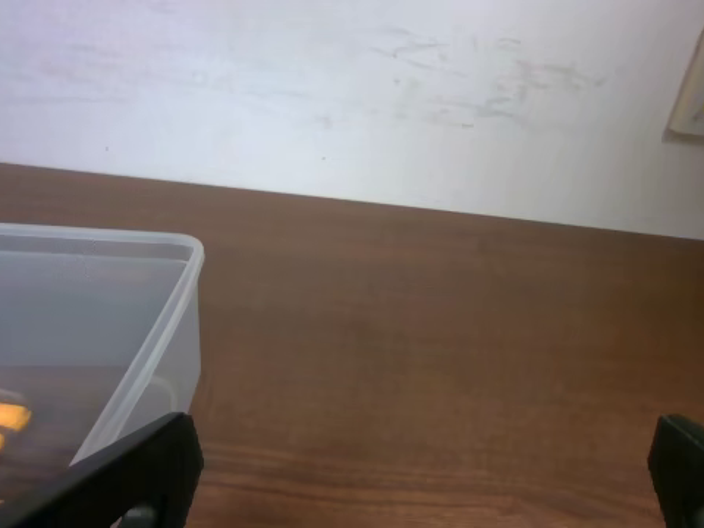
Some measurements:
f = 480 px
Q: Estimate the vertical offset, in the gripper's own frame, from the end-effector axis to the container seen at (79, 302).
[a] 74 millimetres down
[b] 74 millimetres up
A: [a]
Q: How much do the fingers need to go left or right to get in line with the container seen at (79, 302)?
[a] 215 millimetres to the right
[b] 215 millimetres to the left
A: [b]
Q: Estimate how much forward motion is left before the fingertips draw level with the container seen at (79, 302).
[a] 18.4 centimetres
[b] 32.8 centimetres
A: [a]
